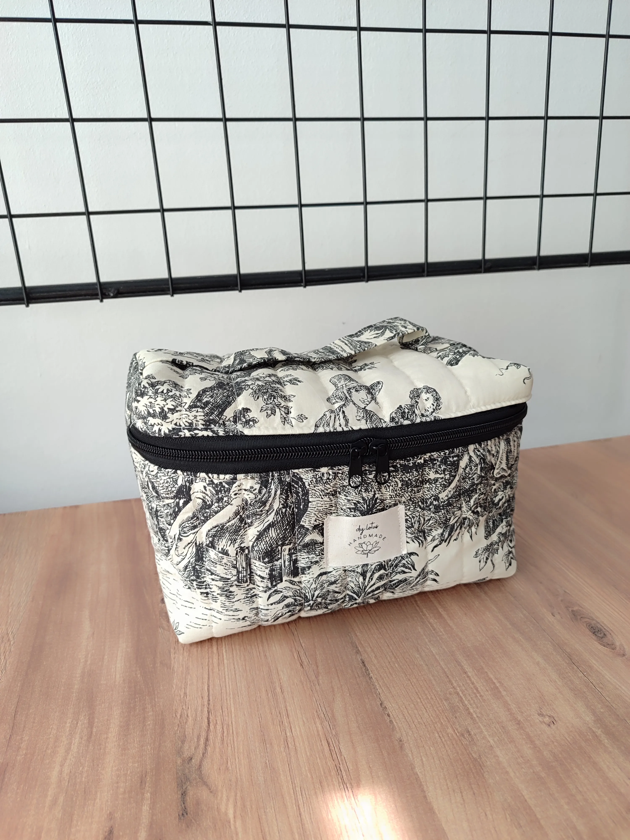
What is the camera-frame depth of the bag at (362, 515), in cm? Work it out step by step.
Opposite edges: (133, 464), (518, 464)
Real size across the view ≈ 25.4 cm
Apparent size = 518 - 133 = 385 px
Focal length ≈ 610 px
Distance = focal length × real size / apparent size = 610 × 25.4 / 385 = 40.2 cm
